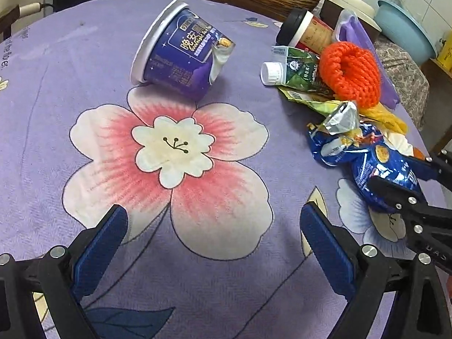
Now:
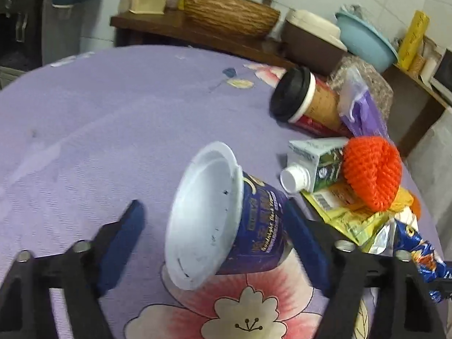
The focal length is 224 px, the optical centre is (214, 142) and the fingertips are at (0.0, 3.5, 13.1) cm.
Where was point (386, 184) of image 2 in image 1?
[357, 77]
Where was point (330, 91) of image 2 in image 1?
[328, 28]
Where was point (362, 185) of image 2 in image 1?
[329, 74]
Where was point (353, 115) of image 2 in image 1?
[341, 39]
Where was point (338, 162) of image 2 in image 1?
[314, 64]
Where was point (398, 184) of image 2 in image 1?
[374, 83]
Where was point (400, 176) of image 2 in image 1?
[375, 75]
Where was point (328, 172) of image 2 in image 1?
[301, 67]
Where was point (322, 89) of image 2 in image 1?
[319, 24]
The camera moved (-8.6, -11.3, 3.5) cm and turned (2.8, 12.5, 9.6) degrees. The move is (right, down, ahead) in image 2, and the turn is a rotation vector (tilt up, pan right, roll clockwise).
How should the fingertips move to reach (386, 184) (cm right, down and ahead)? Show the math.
Same point in image 1: (357, 77)
Lens distortion: too large to triangulate
Estimated depth ≈ 17.0 cm
Right of the camera ≈ 17.0 cm
Down from the camera ≈ 4.2 cm
Offset = (right, down, depth) − fingertips = (17.0, 4.2, 17.0) − (0.0, 3.5, 13.1) = (17.0, 0.7, 3.9) cm
Between the fingers? no
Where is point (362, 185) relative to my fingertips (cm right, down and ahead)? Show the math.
Same point in image 1: (329, 74)
Lens distortion: too large to triangulate
Estimated depth ≈ 17.6 cm
Right of the camera ≈ 14.0 cm
Down from the camera ≈ 4.0 cm
Offset = (right, down, depth) − fingertips = (14.0, 4.0, 17.6) − (0.0, 3.5, 13.1) = (14.0, 0.5, 4.5) cm
Between the fingers? no
